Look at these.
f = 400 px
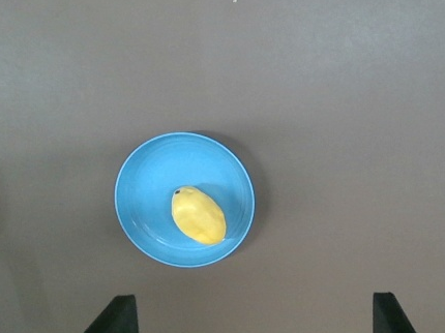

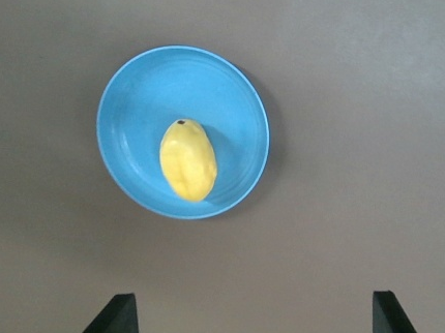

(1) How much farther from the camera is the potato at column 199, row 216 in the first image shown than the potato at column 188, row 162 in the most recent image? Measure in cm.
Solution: 11.6
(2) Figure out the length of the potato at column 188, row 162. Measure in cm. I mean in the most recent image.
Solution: 8.8
